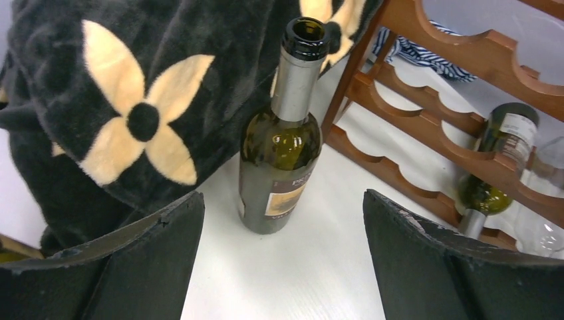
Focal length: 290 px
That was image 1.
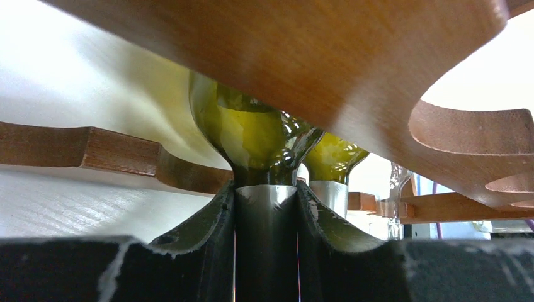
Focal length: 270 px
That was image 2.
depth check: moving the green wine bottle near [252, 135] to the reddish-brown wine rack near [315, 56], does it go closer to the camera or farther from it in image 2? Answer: closer
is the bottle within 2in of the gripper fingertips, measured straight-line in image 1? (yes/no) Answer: no
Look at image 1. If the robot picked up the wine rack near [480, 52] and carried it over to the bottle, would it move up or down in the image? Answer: down
